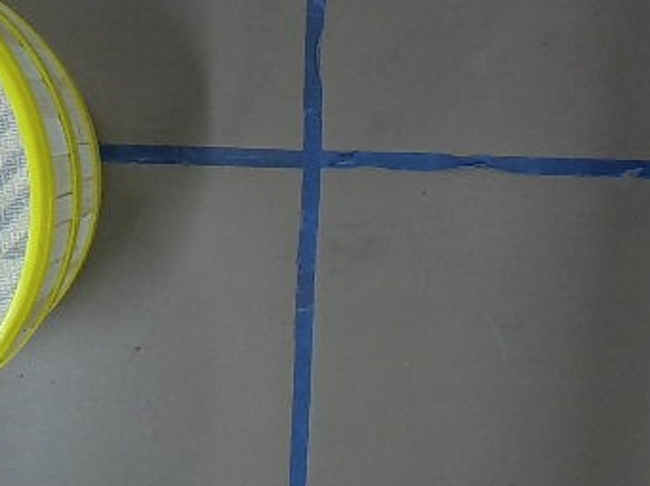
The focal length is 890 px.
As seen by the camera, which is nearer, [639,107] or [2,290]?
[2,290]

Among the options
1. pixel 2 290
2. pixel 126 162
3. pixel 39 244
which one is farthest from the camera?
pixel 126 162

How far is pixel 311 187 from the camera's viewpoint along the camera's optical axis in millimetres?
487

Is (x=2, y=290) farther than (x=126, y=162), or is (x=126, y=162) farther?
(x=126, y=162)

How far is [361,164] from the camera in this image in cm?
48.6

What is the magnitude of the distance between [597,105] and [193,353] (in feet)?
0.856

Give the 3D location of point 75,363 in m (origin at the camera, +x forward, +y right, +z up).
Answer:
(0.492, -0.140, -0.068)

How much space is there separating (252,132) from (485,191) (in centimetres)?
13.2

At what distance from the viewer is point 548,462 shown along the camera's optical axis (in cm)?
52.0

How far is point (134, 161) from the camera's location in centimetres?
47.7

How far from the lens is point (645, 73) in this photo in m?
0.491

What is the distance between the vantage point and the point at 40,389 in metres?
0.493

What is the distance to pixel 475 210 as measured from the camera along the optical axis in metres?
0.495

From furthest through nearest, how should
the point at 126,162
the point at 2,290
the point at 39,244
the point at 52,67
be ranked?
the point at 126,162 → the point at 52,67 → the point at 2,290 → the point at 39,244

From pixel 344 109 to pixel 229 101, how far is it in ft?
0.203

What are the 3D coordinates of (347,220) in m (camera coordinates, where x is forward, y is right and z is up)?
(0.491, 0.012, 0.013)

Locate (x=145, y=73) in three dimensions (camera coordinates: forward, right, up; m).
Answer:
(0.471, -0.096, 0.091)

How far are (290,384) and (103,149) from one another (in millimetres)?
167

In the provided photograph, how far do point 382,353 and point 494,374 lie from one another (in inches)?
2.59

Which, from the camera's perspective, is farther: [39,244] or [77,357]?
[77,357]

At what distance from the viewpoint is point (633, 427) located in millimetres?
520

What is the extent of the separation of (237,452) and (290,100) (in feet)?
0.662

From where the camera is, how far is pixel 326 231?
1.611ft
